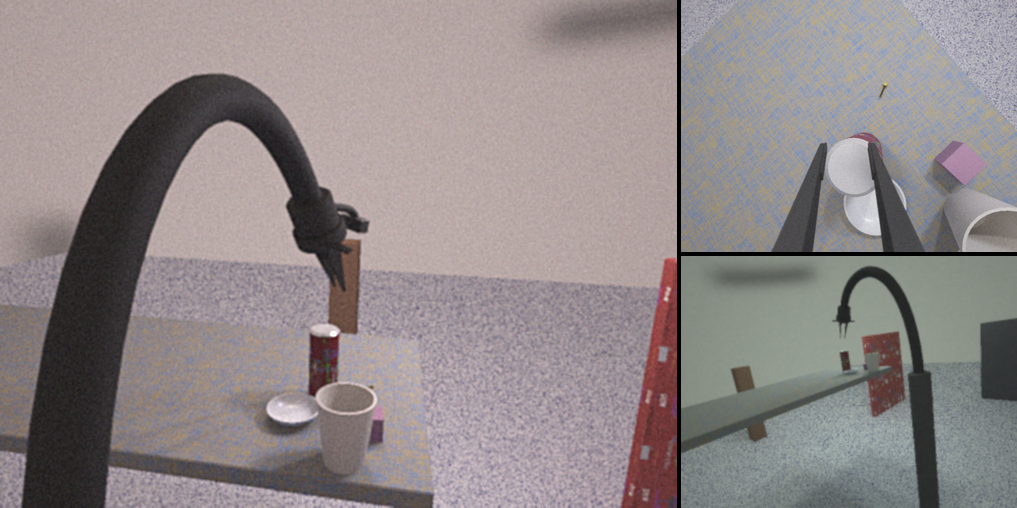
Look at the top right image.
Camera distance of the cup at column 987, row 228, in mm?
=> Approx. 266 millimeters.
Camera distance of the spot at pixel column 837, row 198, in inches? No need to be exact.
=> Approx. 12 inches.
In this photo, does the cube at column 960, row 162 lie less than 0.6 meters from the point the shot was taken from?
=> Yep.
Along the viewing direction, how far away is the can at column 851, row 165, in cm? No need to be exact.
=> Approx. 17 centimeters.
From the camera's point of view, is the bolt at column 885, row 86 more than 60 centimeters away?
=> Nope.
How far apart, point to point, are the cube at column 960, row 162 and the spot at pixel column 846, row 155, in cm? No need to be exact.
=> Approx. 16 centimeters.
